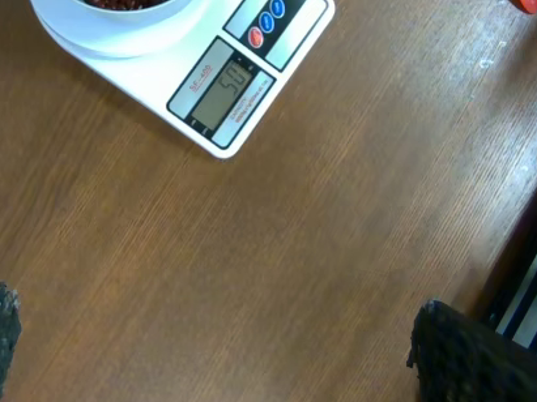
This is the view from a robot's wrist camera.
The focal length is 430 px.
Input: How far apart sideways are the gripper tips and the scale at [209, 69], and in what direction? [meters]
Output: Left by 0.010 m
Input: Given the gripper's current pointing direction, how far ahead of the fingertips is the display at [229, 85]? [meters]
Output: 0.243 m
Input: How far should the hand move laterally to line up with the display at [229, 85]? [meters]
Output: Right by 0.005 m
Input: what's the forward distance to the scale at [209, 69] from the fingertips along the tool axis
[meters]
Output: 0.247 m
